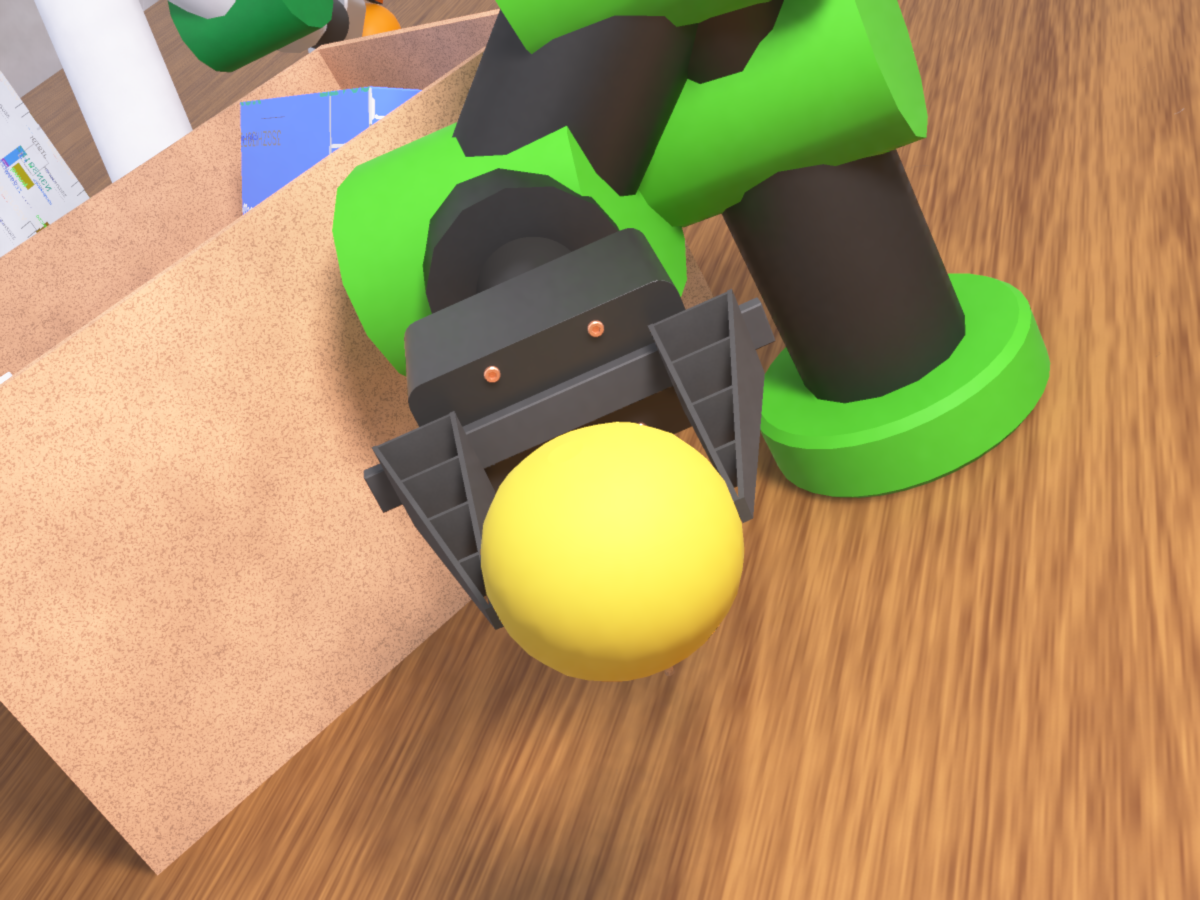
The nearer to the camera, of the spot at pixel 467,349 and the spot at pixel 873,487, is the spot at pixel 467,349.
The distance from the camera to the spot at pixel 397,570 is 0.706 m.
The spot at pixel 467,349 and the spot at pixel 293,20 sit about 0.761 m from each other.
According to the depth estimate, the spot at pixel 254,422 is 0.655 m from the camera.
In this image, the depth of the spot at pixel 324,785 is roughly 0.657 m.
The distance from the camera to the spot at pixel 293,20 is 1.116 m.
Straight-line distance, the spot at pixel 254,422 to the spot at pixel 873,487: 0.277 m.
